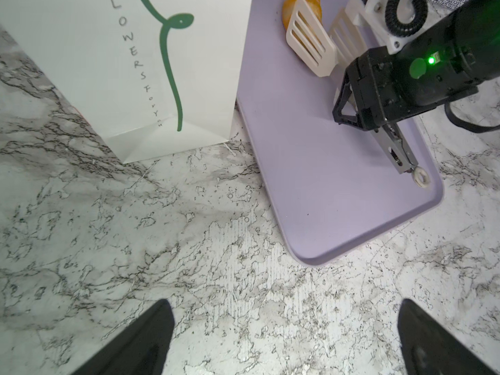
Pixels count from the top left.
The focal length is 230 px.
The flat lilac tray at pixel (318, 190) left of the gripper?
=> No
What is the remaining forward travel for the fingers to reach the flat lilac tray at pixel (318, 190)? Round it. Write numbers in words.
=> Nineteen centimetres
